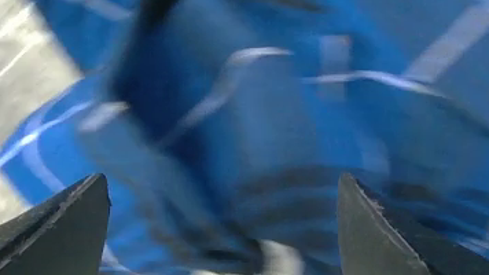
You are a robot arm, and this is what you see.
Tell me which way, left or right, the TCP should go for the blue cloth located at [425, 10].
The blue cloth located at [425, 10] is positioned to the gripper's right.
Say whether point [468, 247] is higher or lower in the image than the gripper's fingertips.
Point [468, 247] is lower in the image.
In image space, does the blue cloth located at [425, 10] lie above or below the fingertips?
In the frame, the blue cloth located at [425, 10] is above the fingertips.
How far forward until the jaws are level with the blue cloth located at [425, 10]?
The forward offset of the blue cloth located at [425, 10] from the gripper's fingertips along the gripper's axis is 0.081 meters.
